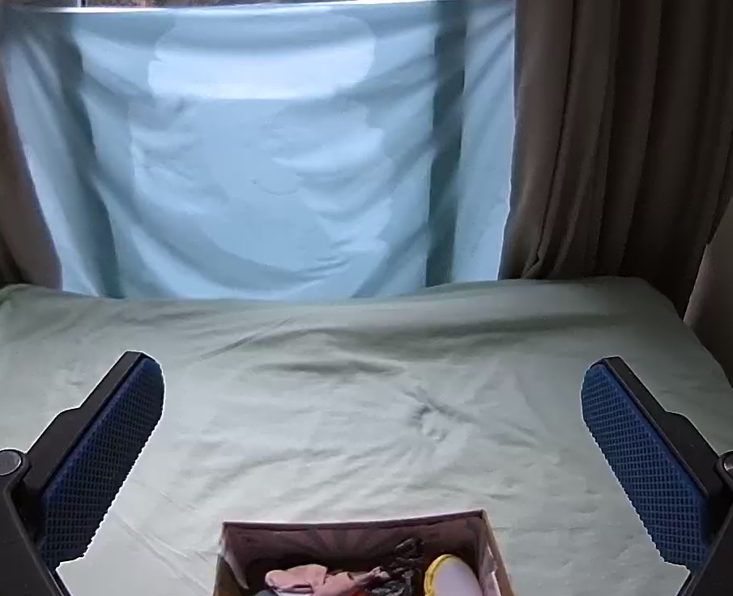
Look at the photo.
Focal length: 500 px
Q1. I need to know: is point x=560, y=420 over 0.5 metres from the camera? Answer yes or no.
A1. Yes.

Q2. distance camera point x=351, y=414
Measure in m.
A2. 0.785 metres, roughly.

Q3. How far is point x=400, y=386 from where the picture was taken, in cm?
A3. That's 83.1 centimetres.

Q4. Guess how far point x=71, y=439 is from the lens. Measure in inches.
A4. Point x=71, y=439 sits about 3.3 inches away.

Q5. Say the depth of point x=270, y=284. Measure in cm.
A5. Estimated at 128.4 centimetres.

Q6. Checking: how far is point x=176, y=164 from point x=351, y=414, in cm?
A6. About 71.9 centimetres apart.

